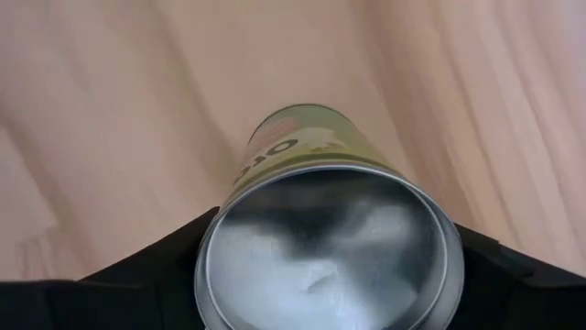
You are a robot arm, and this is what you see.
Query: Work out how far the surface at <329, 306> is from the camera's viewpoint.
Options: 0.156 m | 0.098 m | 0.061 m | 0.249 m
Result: 0.098 m
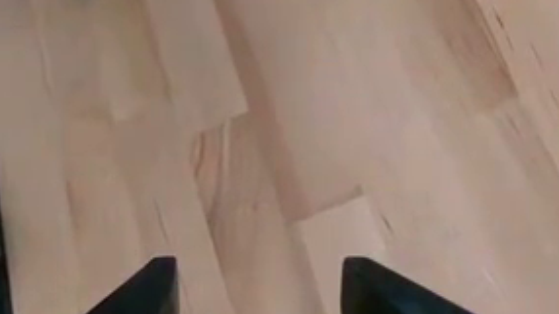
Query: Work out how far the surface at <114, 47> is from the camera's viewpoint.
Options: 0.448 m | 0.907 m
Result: 0.448 m
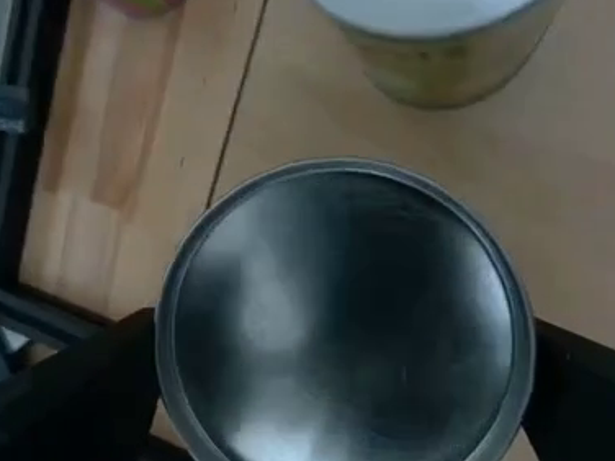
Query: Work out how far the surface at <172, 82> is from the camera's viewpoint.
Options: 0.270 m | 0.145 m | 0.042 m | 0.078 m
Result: 0.270 m
